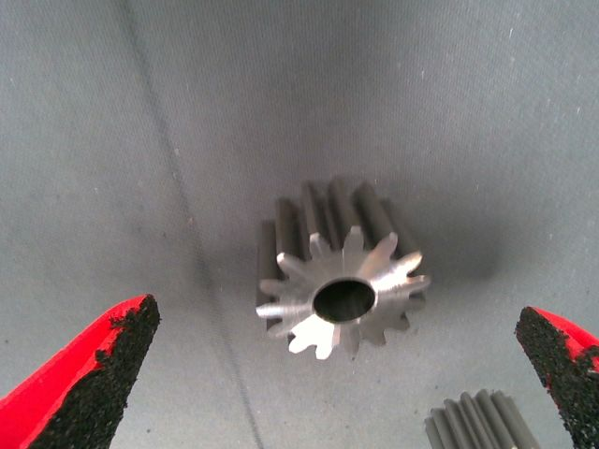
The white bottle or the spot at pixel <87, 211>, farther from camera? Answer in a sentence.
No white bottle in view, so I can't say.
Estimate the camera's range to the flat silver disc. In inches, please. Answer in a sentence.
This photo doesn't show any flat silver disc.
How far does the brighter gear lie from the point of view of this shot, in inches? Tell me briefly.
Roughly 5.8 in.
